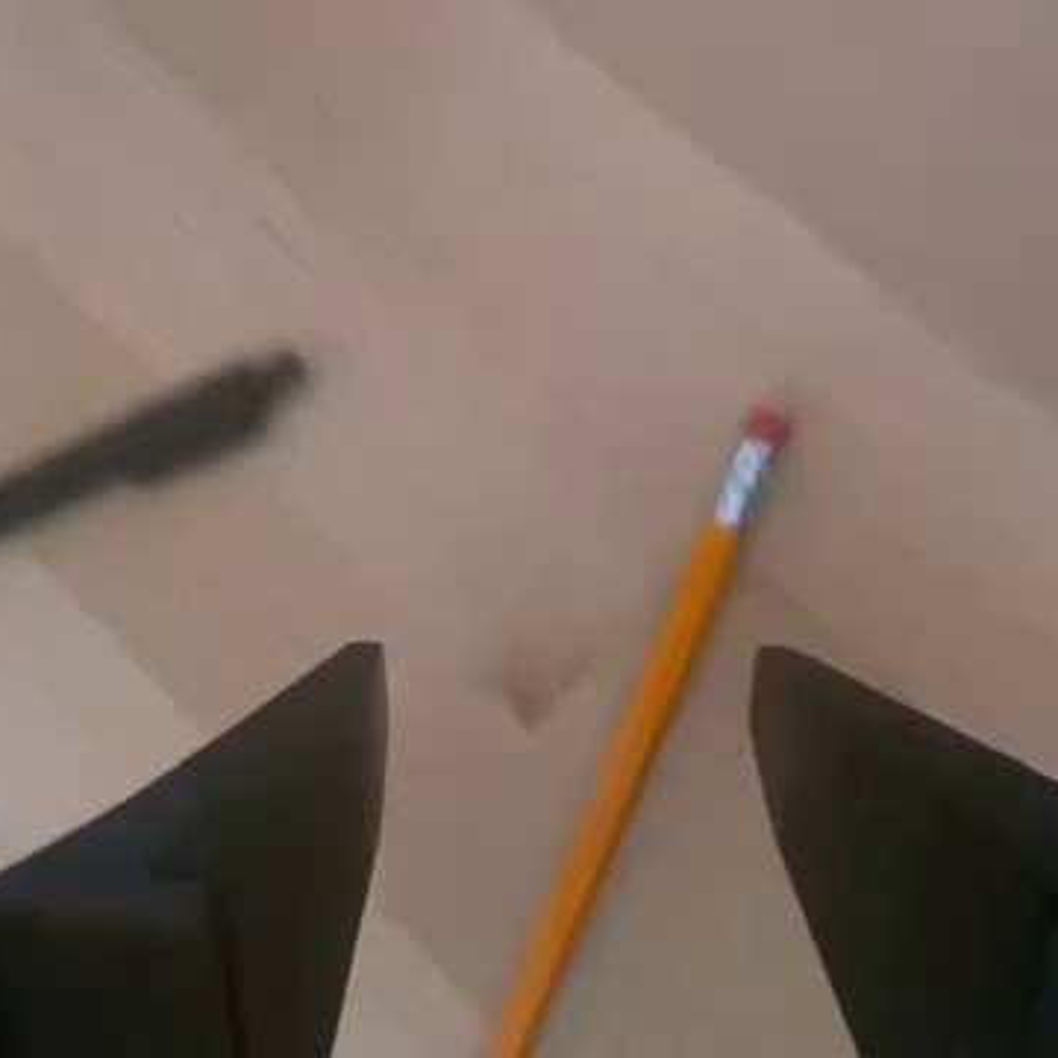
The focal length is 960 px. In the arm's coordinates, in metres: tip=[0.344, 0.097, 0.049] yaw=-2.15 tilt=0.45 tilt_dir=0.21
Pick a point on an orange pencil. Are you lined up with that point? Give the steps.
Orange pencil: pixel (645, 706)
Spot straight below the gripper: (664, 633)
Error right in the image ~ -0.003 m
Error up in the image ~ -0.012 m
Image right, in the arm's axes = (cos(yaw), sin(yaw)) = (cos(-2.15), sin(-2.15)) = (-0.547, -0.837)
Image up, in the arm's axes = (-sin(yaw), cos(yaw)) = (0.837, -0.547)
Move = error right * image right + error up * image up = -0.003 * (-0.547, -0.837) + (-0.012) * (0.837, -0.547) = (-0.008, 0.009) m
Target = tip + move = (0.344, 0.097) + (-0.008, 0.009) = (0.336, 0.106) m
Distance to move = sqrt((-0.008)**2 + 0.009**2) = 0.012 m
Lined up (within 0.02 m)? 0.012 < 0.02, so yes
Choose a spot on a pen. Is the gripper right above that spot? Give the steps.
Pen: pixel (33, 501)
Spot straight below the gripper: (664, 633)
Error right in the image ~ -0.121 m
Error up in the image ~ 0.020 m
Image right, in the arm's axes = (cos(yaw), sin(yaw)) = (cos(-2.15), sin(-2.15)) = (-0.547, -0.837)
Image up, in the arm's axes = (-sin(yaw), cos(yaw)) = (0.837, -0.547)
Move = error right * image right + error up * image up = -0.121 * (-0.547, -0.837) + 0.020 * (0.837, -0.547) = (0.083, 0.090) m
Target = tip + move = (0.344, 0.097) + (0.083, 0.090) = (0.427, 0.187) m
Distance to move = sqrt(0.083**2 + 0.090**2) = 0.122 m
Lined up (within 0.02 m)? 0.122 >= 0.02, so no
